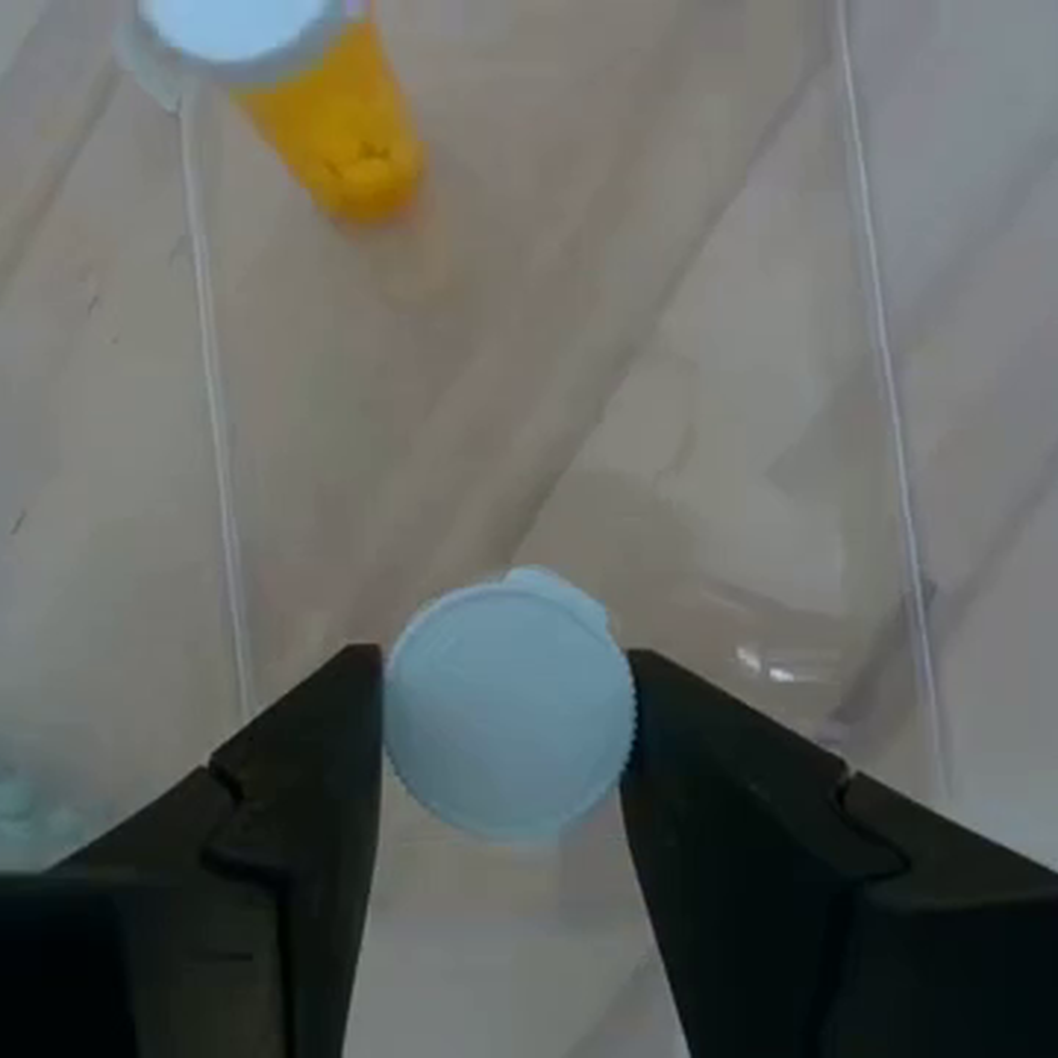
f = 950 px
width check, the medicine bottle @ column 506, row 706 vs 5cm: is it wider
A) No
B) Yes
A)
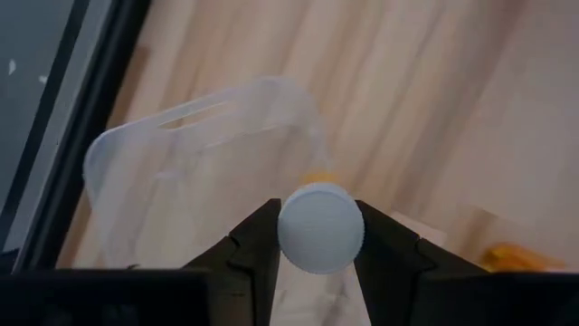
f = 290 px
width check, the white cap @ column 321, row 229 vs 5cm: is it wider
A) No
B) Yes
A)
